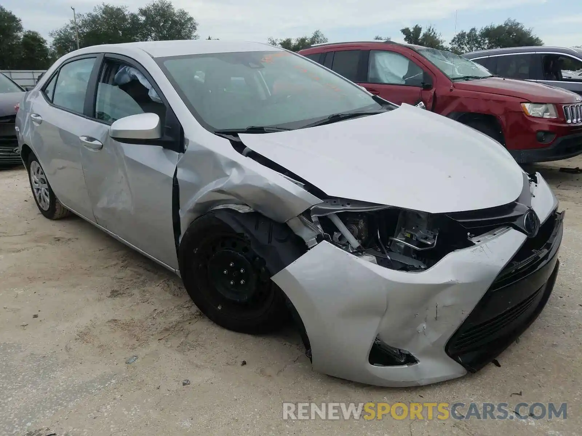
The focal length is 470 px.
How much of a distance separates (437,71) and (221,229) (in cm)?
441

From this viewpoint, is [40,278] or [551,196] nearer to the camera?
[551,196]

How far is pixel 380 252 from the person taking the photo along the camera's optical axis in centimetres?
207

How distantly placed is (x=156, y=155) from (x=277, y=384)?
1.43 meters

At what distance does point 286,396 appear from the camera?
7.05ft

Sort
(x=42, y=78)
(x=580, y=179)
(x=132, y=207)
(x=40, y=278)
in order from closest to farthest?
(x=132, y=207)
(x=40, y=278)
(x=42, y=78)
(x=580, y=179)

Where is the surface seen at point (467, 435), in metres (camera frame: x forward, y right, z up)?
(1.88, 0.71, -0.88)

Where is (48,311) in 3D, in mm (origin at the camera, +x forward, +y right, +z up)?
(3006, -1561, -602)

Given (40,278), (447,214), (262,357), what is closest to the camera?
(447,214)

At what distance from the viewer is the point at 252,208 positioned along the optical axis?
222 centimetres

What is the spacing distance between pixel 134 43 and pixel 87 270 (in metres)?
1.72

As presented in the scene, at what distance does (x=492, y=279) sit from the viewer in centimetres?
193

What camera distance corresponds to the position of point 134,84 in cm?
297

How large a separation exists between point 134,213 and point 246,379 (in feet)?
4.28

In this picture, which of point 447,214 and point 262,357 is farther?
point 262,357

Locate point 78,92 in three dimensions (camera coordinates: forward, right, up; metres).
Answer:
(3.56, -1.62, 0.96)

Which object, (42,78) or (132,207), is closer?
(132,207)

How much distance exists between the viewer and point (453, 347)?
201 centimetres

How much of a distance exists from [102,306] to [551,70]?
7.33 metres

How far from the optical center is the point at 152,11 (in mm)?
69000

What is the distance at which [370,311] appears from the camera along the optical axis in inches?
75.6

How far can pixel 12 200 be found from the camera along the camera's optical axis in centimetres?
552

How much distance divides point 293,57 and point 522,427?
9.13ft
